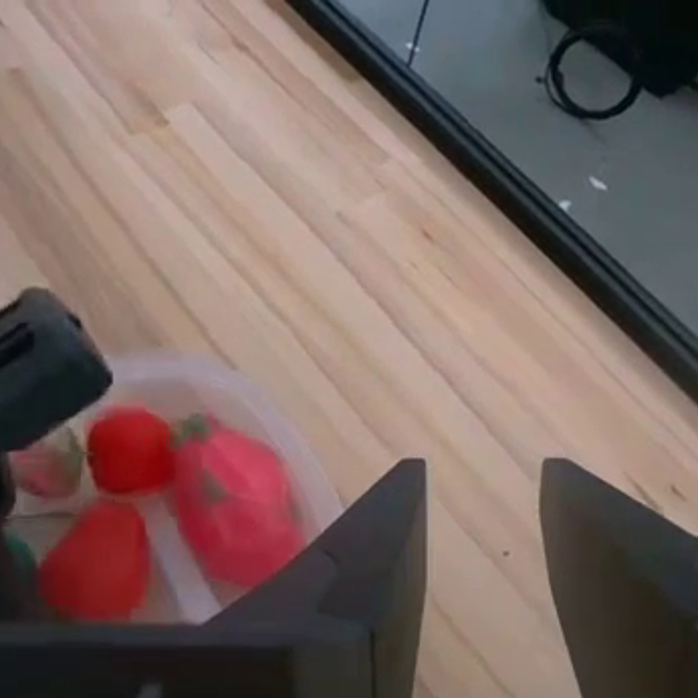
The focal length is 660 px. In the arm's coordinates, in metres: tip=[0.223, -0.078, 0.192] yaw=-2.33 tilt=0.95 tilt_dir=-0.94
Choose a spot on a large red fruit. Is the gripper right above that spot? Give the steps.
Large red fruit: at (93, 573)
Where the gripper would land: (333, 667)
Offset right in the picture ≈ -0.098 m
Offset up in the picture ≈ 0.023 m
Picture right, in the arm's axes = (cos(yaw), sin(yaw)) = (cos(-2.33), sin(-2.33)) = (-0.688, -0.725)
Picture up, in the arm's axes = (-sin(yaw), cos(yaw)) = (0.725, -0.688)
Move = offset right × picture right + offset up × picture up = -0.098 × (-0.688, -0.725) + 0.023 × (0.725, -0.688) = (0.084, 0.055) m
Target = tip + move = (0.223, -0.078) + (0.084, 0.055) = (0.307, -0.023) m
Distance to move = √(0.084² + 0.055²) = 0.100 m
Lined up (within 0.02 m)? 0.100 ≥ 0.02, so no
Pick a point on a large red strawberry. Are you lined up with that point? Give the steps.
Large red strawberry: at (230, 493)
Where the gripper would land: (333, 667)
Offset right in the picture ≈ -0.053 m
Offset up in the picture ≈ 0.054 m
Picture right, in the arm's axes = (cos(yaw), sin(yaw)) = (cos(-2.33), sin(-2.33)) = (-0.688, -0.725)
Picture up, in the arm's axes = (-sin(yaw), cos(yaw)) = (0.725, -0.688)
Move = offset right × picture right + offset up × picture up = -0.053 × (-0.688, -0.725) + 0.054 × (0.725, -0.688) = (0.076, 0.001) m
Target = tip + move = (0.223, -0.078) + (0.076, 0.001) = (0.299, -0.077) m
Distance to move = √(0.076² + 0.001²) = 0.076 m
Lined up (within 0.02 m)? 0.076 ≥ 0.02, so no
